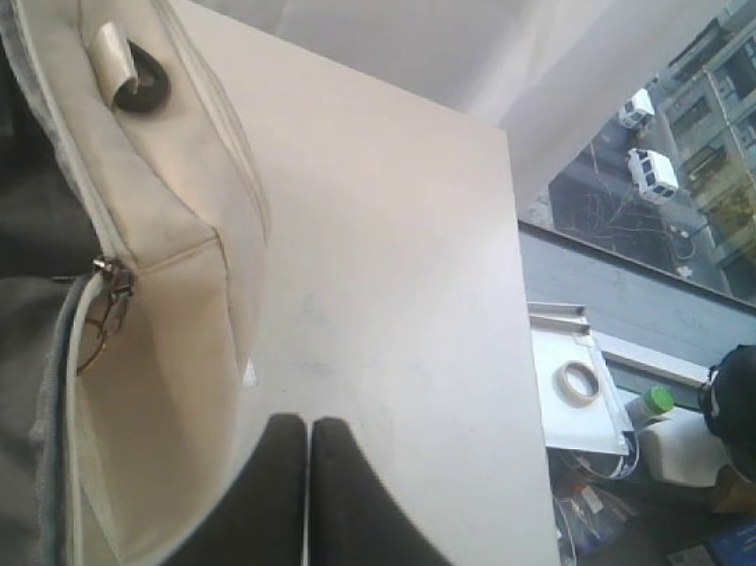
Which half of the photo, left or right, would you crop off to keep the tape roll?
left
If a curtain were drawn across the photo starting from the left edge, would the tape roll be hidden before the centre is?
no
